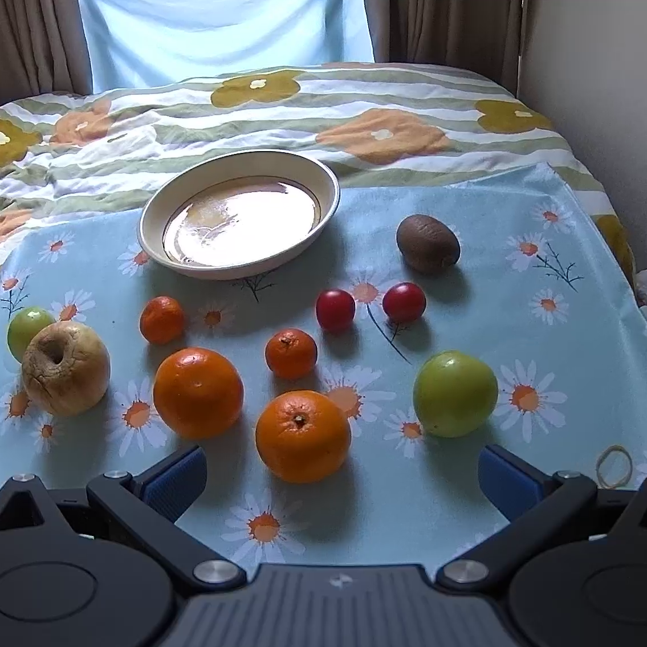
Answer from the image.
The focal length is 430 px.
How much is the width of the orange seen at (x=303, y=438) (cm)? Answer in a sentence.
I'd put it at 5.6 cm.
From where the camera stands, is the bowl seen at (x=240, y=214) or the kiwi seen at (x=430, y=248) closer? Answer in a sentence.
It looks like the kiwi is nearer.
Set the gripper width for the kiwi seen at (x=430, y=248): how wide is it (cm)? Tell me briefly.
The kiwi seen at (x=430, y=248): about 4.6 cm.
